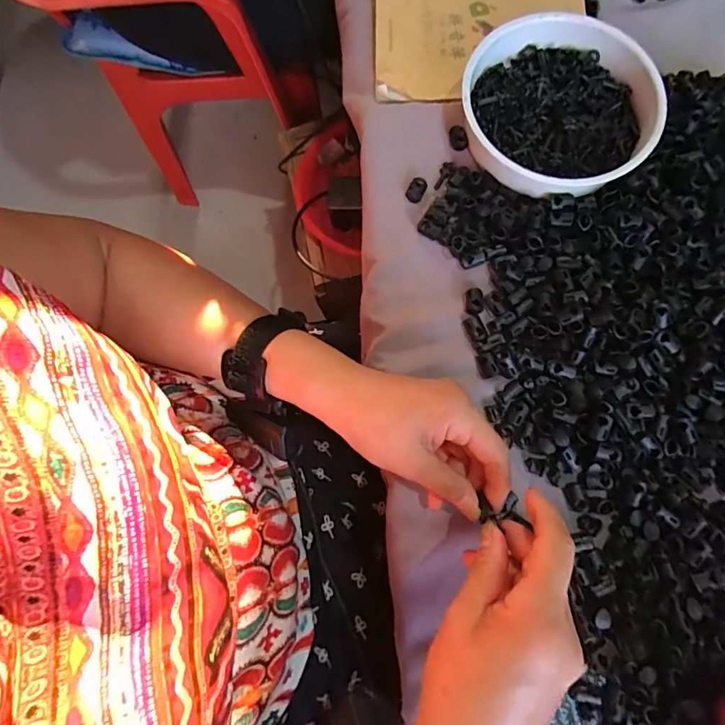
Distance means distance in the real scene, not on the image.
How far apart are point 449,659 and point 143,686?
0.466 ft

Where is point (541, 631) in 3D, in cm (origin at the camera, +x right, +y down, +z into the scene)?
(8.6, 12.4, 21.6)

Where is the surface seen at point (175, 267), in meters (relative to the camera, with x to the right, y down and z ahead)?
(-0.131, -0.070, 0.332)

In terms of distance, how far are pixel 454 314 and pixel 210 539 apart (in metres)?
0.228

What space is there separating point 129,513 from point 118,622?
5.0 centimetres

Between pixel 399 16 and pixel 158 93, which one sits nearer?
pixel 399 16

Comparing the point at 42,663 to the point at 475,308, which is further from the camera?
the point at 475,308

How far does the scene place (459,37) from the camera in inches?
16.06

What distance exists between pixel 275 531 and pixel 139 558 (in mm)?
129

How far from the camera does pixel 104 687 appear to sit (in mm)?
222

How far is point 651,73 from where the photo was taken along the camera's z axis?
1.103ft

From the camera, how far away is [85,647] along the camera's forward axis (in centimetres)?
22.5

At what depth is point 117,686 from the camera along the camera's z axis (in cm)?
22.3

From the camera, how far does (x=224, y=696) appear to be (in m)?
0.243

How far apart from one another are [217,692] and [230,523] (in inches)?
3.88

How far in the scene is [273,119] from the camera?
38.37 inches

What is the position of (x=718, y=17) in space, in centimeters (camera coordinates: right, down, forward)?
(36.3, -35.2, 39.7)

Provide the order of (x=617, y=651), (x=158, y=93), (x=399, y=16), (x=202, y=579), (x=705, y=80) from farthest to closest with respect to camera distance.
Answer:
(x=158, y=93), (x=399, y=16), (x=705, y=80), (x=617, y=651), (x=202, y=579)

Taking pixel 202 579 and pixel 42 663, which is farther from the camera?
pixel 202 579

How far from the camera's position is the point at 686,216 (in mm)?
319

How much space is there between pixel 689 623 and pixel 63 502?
0.371m

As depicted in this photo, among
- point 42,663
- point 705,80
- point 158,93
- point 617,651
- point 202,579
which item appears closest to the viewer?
point 42,663

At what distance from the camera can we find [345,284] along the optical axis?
0.592m
